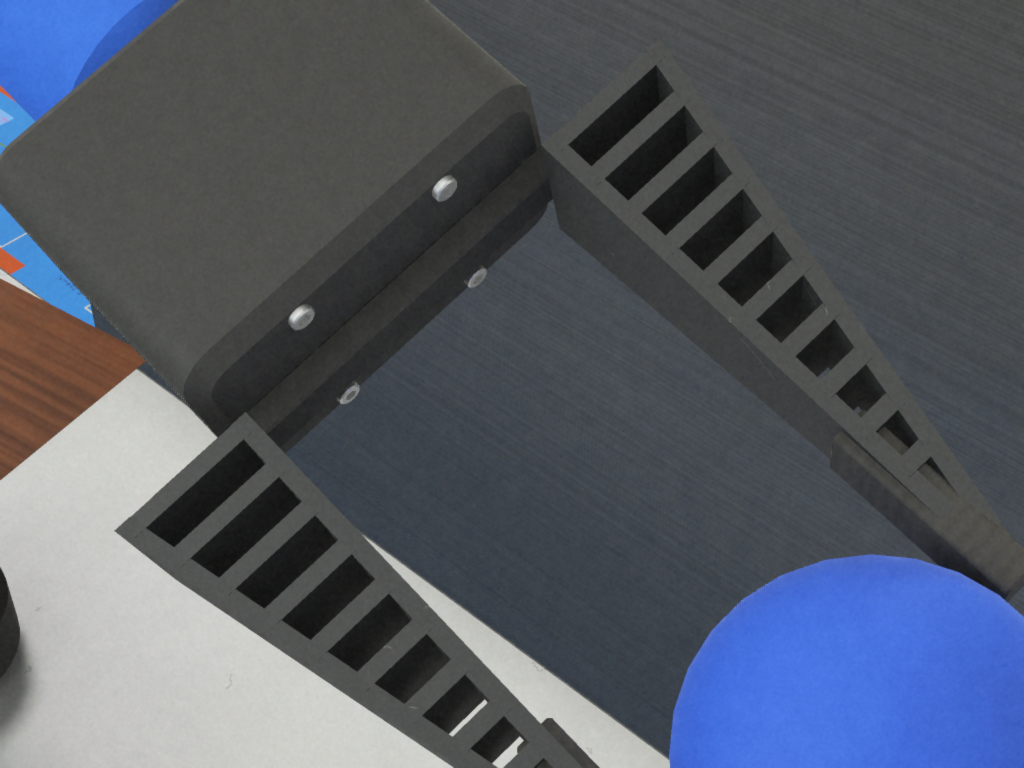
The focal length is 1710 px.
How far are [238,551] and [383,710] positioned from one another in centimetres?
4.2

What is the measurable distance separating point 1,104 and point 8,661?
6.560ft

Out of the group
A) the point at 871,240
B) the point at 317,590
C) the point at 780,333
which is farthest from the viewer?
the point at 871,240

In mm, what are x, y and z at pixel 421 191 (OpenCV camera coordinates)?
(-16, -34, 298)

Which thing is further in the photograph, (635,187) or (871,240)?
(871,240)

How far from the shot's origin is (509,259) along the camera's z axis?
1039mm

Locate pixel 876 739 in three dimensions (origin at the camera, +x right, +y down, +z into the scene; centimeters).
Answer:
(5.2, 5.1, 24.6)

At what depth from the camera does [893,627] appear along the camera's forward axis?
0.255 meters

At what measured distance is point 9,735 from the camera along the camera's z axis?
717 mm

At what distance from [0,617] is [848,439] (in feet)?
1.708

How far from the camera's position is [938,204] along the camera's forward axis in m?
0.786

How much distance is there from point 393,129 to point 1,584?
494 mm

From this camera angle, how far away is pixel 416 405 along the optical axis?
1206 millimetres

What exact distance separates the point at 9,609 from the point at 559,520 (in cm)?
48.9

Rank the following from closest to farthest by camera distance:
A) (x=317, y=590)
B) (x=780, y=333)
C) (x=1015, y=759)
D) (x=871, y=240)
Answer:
(x=1015, y=759)
(x=317, y=590)
(x=780, y=333)
(x=871, y=240)

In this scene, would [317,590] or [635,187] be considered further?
[635,187]

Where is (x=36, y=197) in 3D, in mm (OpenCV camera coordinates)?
(-85, -33, 305)

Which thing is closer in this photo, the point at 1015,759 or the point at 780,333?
the point at 1015,759

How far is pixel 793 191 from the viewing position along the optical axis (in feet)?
2.773

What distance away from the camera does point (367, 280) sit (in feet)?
1.005

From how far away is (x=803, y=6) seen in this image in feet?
2.560

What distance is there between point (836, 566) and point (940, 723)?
0.034 m

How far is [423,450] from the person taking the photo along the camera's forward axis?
123.3 centimetres
